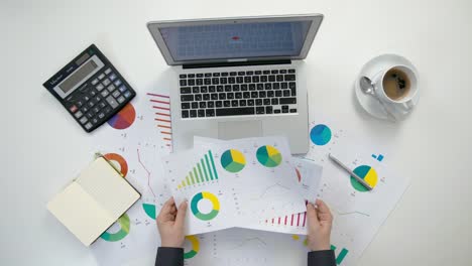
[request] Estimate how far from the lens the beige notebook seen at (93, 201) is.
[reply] 116.5 centimetres
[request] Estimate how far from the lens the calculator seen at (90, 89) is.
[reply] 117.0 centimetres
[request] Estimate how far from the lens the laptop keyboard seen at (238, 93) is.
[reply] 114.3 centimetres
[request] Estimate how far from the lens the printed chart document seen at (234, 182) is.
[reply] 114.1 centimetres
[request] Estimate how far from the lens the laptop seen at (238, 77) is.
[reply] 114.3 centimetres
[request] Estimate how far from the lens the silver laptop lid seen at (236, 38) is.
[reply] 103.2 centimetres
